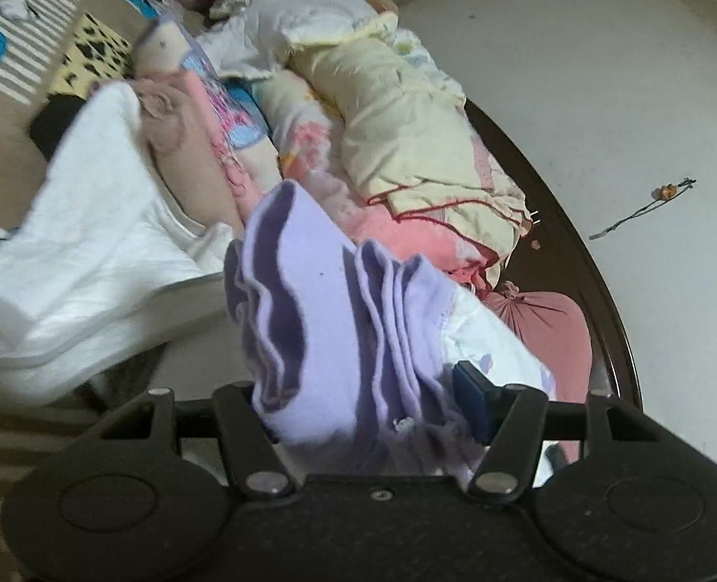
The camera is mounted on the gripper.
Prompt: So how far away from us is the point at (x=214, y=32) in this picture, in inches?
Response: 25.5

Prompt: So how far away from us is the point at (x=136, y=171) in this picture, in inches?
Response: 9.7

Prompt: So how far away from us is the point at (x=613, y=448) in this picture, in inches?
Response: 2.4

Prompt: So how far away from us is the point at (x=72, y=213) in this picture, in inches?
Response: 8.2

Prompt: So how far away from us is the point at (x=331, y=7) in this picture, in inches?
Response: 24.2

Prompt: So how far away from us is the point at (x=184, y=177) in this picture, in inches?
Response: 11.2

